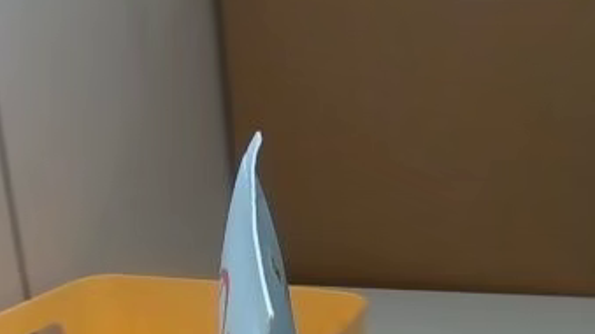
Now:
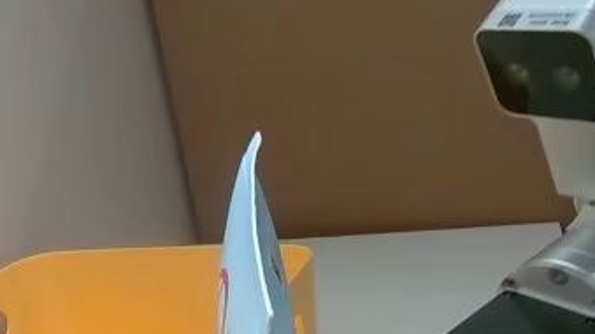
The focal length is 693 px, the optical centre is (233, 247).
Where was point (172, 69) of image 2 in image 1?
[237, 112]
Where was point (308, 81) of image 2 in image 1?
[366, 137]
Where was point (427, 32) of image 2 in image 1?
[487, 102]
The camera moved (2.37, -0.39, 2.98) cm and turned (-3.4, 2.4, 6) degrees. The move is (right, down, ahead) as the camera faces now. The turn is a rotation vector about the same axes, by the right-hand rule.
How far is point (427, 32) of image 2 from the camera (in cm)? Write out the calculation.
Match in image 1: (487, 102)
Lens distortion: small
Corrected for the turn = (487, 102) rotated by (3.4, -2.4, -6) degrees = (440, 36)
Parallax in x = 440 - 427 = 13 px
Pixels from centre = 440 - 233 = 207 px
Depth = (focal length * move right - pixels from centre * move ahead) / parallax = (693 * 2.37 - 207 * 2.98) / 13 = (1642.41 - 616.86) / 13 = 1025.55 / 13 = 78.9 cm
